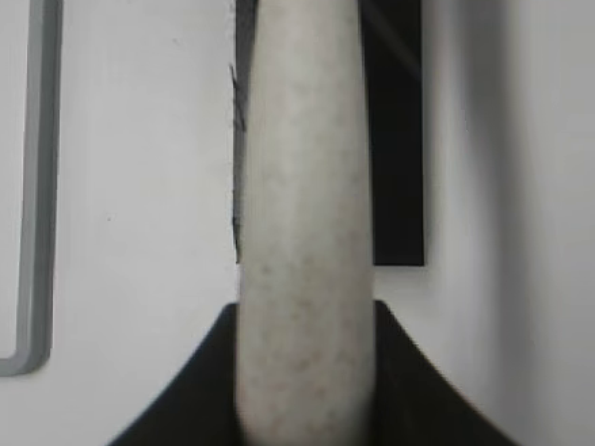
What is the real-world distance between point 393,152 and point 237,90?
0.073m

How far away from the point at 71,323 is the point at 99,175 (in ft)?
0.218

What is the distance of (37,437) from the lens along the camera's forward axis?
297 millimetres

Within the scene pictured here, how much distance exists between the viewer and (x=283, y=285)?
0.289 ft

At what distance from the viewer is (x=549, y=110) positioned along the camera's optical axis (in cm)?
27.0

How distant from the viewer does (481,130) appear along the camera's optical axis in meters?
0.274

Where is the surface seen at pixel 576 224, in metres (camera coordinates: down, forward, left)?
(0.001, 0.266, -0.112)

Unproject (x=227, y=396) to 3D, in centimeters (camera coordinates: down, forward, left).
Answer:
(2.3, 9.0, 0.9)

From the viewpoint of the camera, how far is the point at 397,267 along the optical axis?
10.90 inches

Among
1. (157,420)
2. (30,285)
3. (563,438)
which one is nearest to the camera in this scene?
(157,420)

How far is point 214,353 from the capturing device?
10.1 cm

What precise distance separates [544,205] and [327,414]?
0.681 feet

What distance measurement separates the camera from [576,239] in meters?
0.266

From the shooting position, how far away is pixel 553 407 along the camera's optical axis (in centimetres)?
26.4

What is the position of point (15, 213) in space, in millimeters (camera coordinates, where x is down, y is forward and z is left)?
(-4, 298, 124)

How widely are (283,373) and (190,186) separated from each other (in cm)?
21.3

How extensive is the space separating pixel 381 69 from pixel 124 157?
0.120 m

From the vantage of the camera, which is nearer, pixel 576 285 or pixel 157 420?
pixel 157 420

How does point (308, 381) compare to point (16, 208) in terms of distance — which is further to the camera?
point (16, 208)

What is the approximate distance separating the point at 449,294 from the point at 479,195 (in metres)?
0.043

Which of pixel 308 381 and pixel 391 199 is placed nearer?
pixel 308 381

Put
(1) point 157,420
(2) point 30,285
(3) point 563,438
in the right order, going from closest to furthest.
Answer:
1. (1) point 157,420
2. (3) point 563,438
3. (2) point 30,285

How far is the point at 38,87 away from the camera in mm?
300
